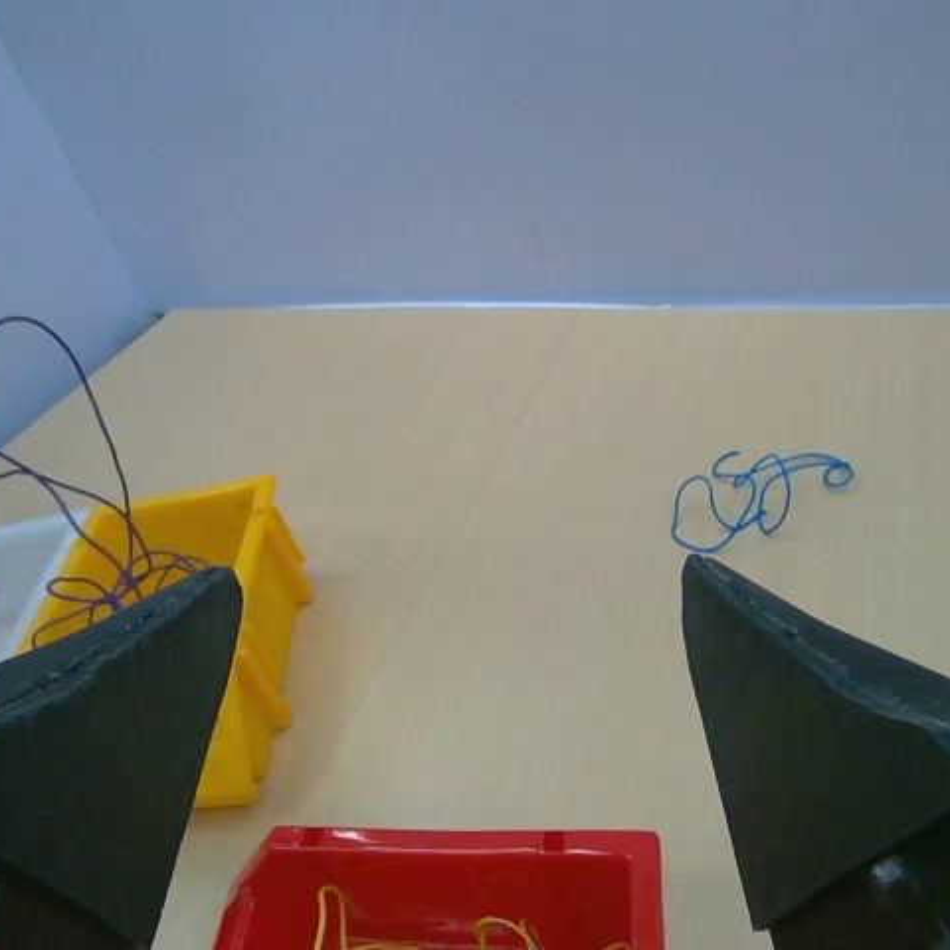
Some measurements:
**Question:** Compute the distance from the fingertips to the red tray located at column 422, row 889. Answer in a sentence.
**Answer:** The red tray is located 7.5 in from the end effector's fingertips.

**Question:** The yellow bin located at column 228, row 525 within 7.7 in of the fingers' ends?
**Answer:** no

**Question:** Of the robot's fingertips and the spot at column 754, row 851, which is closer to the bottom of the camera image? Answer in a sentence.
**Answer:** The spot at column 754, row 851 is nearer the bottom of the camera image than the robot's fingertips.

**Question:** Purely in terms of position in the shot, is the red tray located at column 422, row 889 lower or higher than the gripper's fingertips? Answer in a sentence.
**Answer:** The red tray located at column 422, row 889 is lower in the shot.

